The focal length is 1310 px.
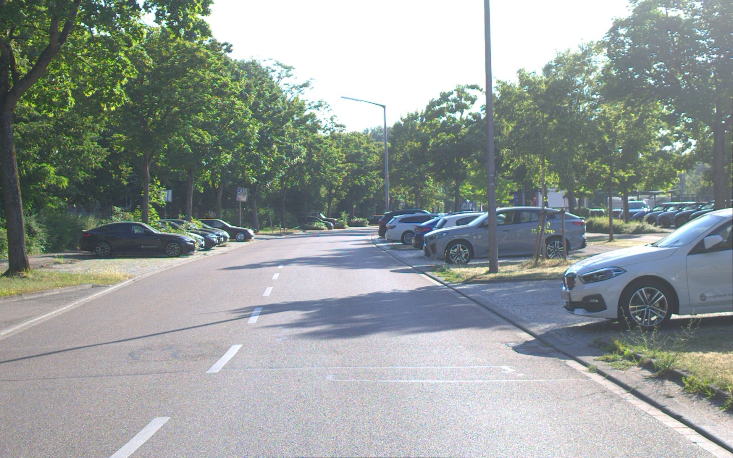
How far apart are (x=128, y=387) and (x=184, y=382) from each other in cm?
58

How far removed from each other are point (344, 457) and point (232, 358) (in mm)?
6499

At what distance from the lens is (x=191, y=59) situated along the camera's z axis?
186 feet

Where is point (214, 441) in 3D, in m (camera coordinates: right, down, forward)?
(-1.05, 1.51, 9.14)

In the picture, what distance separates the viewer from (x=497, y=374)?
13011 millimetres

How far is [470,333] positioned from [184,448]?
9.06 meters

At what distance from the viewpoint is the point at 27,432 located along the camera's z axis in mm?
9879

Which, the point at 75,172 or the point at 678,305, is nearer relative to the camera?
the point at 678,305

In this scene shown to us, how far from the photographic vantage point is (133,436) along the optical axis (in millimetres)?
9510

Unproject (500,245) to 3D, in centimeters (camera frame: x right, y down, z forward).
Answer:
(378, 58, 3614)

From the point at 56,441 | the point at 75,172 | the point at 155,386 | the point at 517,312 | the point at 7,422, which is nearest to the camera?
the point at 56,441

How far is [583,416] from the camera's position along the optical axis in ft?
33.1

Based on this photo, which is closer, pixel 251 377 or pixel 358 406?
pixel 358 406

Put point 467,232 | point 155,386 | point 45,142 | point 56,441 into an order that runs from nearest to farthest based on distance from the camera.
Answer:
point 56,441 → point 155,386 → point 467,232 → point 45,142

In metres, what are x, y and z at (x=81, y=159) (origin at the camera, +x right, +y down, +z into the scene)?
(-13.06, -2.98, 60.53)

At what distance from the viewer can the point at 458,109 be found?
52.8m

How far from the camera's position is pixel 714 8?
35657 mm

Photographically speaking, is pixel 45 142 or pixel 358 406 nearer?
pixel 358 406

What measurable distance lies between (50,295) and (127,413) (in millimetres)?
17449

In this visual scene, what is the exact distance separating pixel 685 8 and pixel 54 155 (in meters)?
33.3

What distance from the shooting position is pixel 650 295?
1601 centimetres

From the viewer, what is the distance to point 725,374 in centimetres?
1155

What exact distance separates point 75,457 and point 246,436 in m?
1.24
